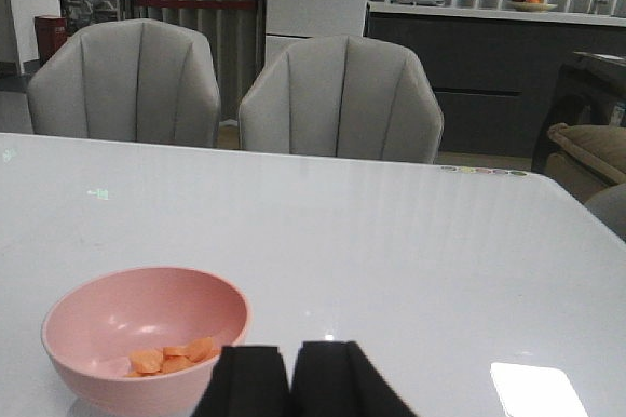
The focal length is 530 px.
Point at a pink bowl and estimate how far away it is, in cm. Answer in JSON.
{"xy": [140, 308], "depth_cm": 42.0}
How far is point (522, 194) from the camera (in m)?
0.790
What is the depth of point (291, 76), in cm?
130.2
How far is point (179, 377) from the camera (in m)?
0.306
